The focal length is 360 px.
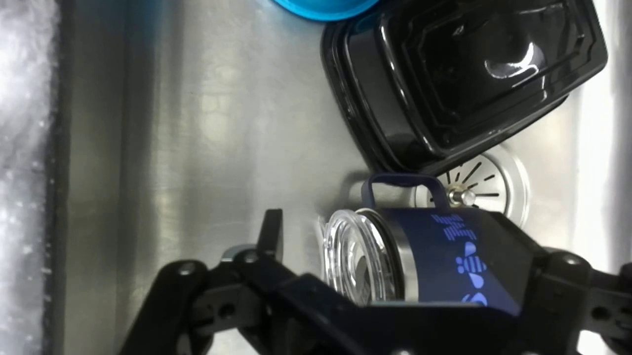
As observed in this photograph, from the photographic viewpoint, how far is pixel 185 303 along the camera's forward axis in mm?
92

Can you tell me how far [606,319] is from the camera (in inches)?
4.50

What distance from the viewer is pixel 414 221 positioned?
0.211m

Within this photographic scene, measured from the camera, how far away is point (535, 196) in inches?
13.42

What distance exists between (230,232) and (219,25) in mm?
143

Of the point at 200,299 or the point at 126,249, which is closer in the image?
the point at 200,299

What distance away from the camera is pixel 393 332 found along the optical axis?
7.5 centimetres

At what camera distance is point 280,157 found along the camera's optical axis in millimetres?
261

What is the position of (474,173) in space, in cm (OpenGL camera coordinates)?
(14.1, 0.5, -32.2)

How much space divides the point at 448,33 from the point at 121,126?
0.221 metres

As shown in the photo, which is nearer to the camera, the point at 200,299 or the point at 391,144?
the point at 200,299

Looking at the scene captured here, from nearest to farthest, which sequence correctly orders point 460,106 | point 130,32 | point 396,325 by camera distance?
point 396,325, point 130,32, point 460,106

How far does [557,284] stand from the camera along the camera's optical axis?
96 millimetres

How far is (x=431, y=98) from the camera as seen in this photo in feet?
0.798

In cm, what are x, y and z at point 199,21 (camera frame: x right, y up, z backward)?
(-7.8, 10.6, -24.4)

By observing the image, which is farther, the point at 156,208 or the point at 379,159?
the point at 379,159

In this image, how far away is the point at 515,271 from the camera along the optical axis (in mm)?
132

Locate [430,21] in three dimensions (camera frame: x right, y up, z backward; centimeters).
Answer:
(7.6, 10.5, -24.1)

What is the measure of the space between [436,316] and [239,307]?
60mm

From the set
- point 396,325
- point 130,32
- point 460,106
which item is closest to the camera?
point 396,325

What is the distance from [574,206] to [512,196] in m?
0.074

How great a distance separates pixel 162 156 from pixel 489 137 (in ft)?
0.738

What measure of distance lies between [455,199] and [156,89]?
9.80 inches
